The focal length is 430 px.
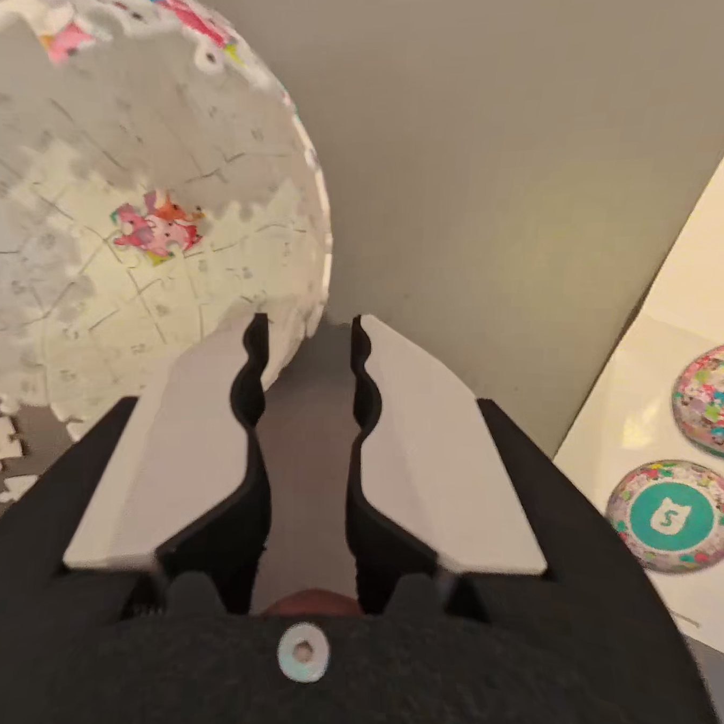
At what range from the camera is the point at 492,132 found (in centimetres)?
17.0

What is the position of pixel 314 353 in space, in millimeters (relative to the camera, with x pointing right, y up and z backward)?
(-23, 4, -190)

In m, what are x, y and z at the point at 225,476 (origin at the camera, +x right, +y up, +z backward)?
(-0.024, -0.020, -0.073)

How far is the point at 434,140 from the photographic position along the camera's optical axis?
0.17 meters

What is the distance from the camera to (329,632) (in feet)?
0.17

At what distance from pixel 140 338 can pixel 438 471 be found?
12.9 centimetres

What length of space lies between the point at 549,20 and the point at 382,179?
0.254 ft

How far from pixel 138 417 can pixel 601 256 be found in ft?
0.55

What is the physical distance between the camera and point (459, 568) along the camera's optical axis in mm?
65

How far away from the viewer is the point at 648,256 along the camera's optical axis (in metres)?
0.17

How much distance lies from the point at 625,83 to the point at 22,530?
0.21 metres

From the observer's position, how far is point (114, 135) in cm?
10.4

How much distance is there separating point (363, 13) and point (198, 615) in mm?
206

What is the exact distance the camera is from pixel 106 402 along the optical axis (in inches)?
5.75

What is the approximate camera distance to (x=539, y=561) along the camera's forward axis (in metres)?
0.07

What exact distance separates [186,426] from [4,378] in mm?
95

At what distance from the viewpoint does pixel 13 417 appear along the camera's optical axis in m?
0.21

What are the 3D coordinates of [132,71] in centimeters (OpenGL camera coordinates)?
(-5.2, 6.5, -8.9)
